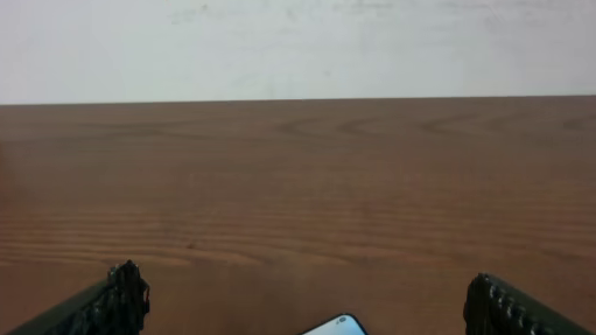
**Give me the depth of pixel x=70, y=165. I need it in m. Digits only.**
0.467

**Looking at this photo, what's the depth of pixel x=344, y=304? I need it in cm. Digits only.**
28.7

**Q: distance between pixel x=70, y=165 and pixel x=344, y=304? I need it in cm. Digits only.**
37.7

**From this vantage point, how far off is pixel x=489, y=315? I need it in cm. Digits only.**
8.4

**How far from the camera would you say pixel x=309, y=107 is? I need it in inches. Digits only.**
23.1

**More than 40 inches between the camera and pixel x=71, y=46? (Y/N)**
N.

